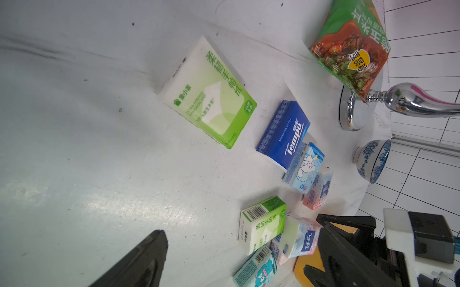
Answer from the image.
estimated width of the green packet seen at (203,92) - 50 millimeters
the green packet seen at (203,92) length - 73 millimeters
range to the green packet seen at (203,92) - 123 millimeters
